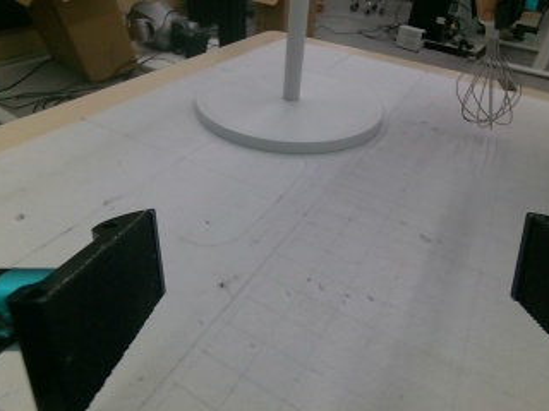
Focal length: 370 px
(1) From where this photo was taken, how far away is point x=429, y=228? (Unit: cm)
Solution: About 27.1cm.
(2) How far is point x=388, y=204 from where the picture was taken? (Unit: cm)
Solution: About 29.4cm.
(3) Please tell me whether point x=110, y=262 or point x=362, y=132 is farther from the camera.
Solution: Point x=362, y=132.
